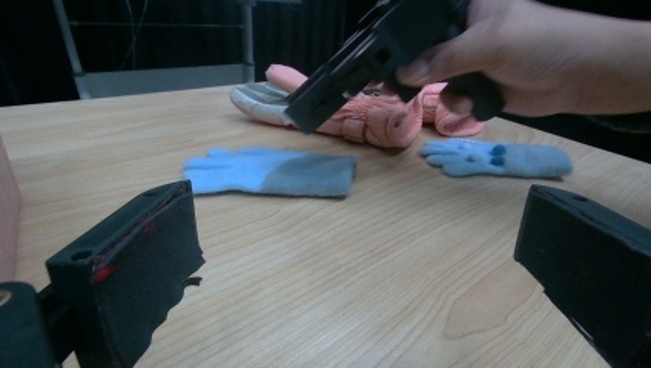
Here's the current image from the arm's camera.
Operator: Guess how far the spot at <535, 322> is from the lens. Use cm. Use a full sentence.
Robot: From where the picture was taken, the spot at <535, 322> is about 16.4 centimetres away.
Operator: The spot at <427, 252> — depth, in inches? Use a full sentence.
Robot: From the viewpoint of this photo, the spot at <427, 252> is 8.1 inches away.
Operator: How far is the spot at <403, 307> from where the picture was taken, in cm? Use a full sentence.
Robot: Looking through the camera, the spot at <403, 307> is about 16.7 centimetres away.
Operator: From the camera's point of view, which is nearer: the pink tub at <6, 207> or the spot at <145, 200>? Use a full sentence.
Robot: Of the pink tub at <6, 207> and the spot at <145, 200>, nearest the camera position is the spot at <145, 200>.
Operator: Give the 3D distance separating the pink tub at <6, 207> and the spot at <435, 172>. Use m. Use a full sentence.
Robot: A straight line from the pink tub at <6, 207> to the spot at <435, 172> would be 0.302 metres long.
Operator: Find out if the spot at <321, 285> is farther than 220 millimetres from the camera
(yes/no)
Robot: no
